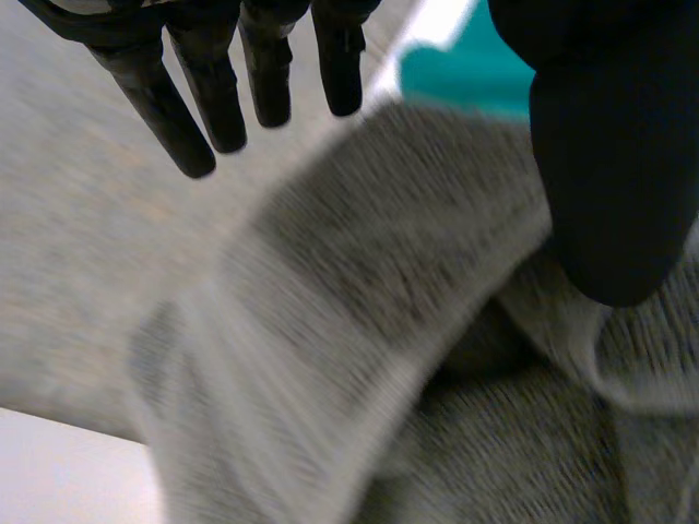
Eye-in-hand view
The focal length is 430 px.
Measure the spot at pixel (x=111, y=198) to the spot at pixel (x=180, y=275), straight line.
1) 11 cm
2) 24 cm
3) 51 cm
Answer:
1
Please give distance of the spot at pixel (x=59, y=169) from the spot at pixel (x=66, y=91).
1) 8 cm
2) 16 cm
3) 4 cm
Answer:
1
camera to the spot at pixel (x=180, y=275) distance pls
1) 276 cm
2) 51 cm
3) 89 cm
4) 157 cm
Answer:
2
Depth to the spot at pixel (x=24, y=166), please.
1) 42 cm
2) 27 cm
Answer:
1
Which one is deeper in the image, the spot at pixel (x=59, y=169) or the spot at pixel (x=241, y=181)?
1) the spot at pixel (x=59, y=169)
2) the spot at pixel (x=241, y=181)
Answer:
2
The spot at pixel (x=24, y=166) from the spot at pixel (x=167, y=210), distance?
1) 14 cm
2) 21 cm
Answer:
1
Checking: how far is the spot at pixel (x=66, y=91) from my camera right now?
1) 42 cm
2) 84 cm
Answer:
1
